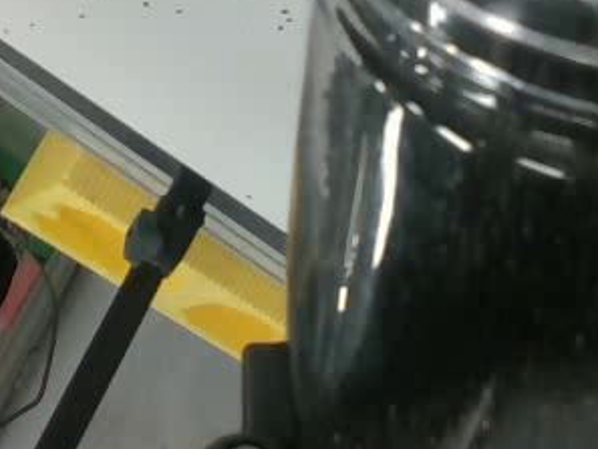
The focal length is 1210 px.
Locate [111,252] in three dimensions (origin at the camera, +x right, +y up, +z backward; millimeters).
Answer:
(-154, -23, -999)

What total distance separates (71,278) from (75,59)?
1948mm

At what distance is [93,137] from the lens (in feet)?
2.742

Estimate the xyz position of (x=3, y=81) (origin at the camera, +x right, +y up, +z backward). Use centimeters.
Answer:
(-20.2, 9.8, -82.1)

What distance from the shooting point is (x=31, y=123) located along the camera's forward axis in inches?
88.44

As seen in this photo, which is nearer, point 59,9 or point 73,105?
point 59,9

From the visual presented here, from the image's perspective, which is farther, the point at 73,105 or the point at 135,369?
the point at 135,369

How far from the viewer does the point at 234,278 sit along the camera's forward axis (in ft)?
3.020

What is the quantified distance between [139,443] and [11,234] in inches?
15.64

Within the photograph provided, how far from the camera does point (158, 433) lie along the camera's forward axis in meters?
1.728

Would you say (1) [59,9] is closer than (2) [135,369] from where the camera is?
Yes

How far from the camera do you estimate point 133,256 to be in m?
0.712

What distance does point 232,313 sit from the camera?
103.1 centimetres

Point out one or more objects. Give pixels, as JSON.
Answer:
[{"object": "jar", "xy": [556, 158]}]

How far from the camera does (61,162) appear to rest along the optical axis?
0.897 metres

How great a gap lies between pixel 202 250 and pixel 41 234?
16.1 cm

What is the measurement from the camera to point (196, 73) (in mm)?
582

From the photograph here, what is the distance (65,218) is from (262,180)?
0.344 metres
